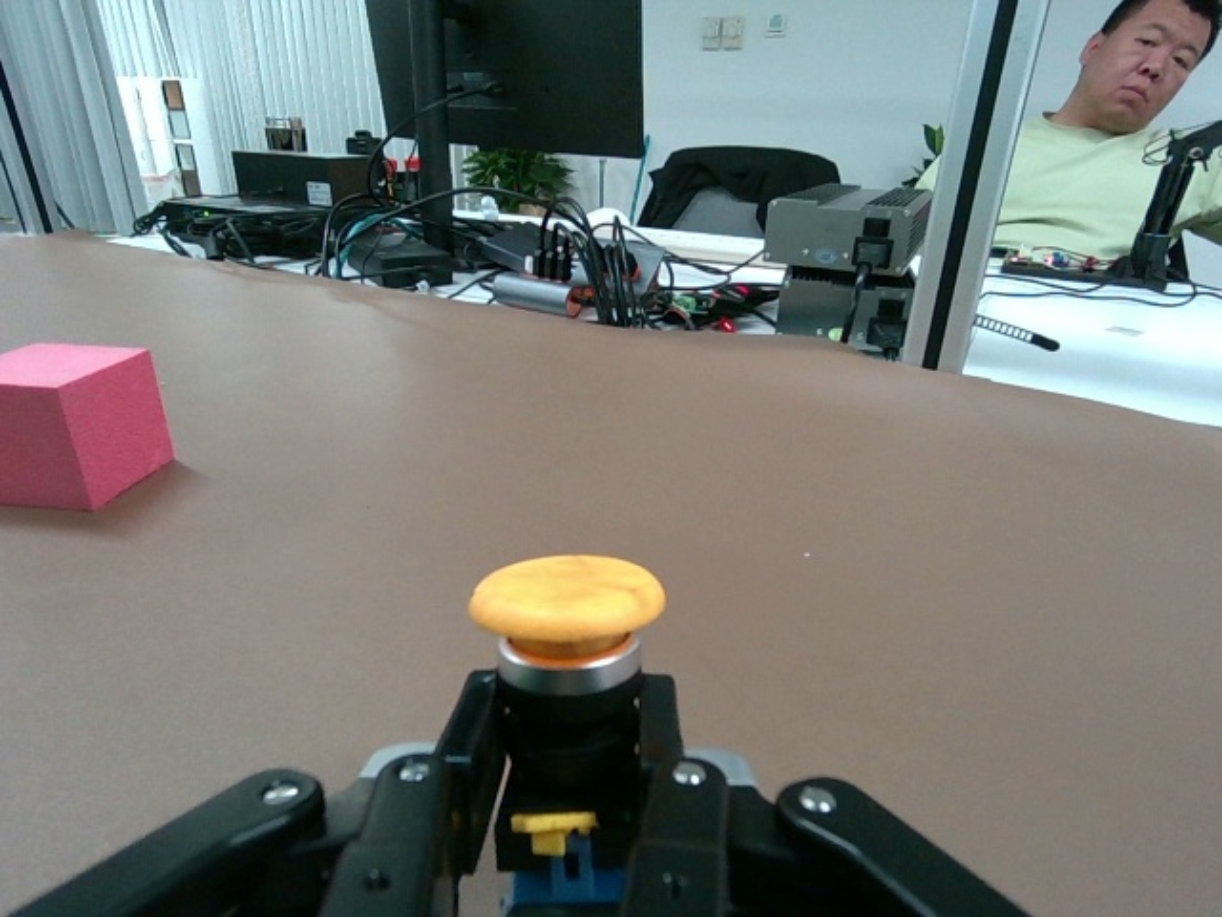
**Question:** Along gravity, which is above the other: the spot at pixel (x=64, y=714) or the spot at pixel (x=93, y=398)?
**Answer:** The spot at pixel (x=93, y=398) is higher.

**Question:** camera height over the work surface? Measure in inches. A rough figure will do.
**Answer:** It's 7 inches up.

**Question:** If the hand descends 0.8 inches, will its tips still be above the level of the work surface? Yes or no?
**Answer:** Yes

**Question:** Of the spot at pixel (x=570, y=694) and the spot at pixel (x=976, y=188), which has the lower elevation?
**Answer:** The spot at pixel (x=570, y=694) is lower.

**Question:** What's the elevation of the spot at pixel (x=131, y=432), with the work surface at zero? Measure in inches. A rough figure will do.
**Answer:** Its height is 1 inch.

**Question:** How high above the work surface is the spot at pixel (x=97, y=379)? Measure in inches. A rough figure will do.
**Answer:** Its height is 2 inches.

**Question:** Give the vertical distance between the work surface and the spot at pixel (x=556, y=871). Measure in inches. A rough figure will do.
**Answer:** It's 2 inches up.

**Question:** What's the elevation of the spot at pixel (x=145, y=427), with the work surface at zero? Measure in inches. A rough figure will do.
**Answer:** It's 1 inch up.

